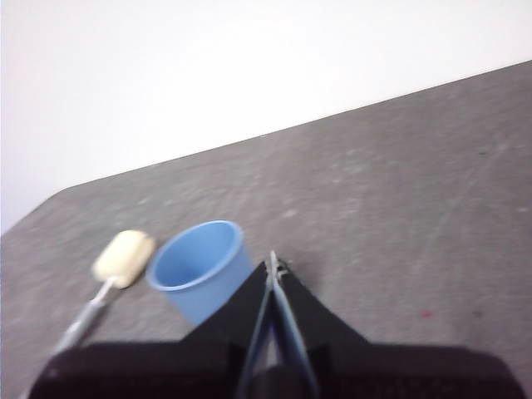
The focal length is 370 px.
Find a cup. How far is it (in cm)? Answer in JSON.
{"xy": [200, 268], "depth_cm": 35.6}
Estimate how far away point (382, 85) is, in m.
0.705
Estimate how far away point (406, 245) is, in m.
0.381
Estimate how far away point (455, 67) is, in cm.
66.3
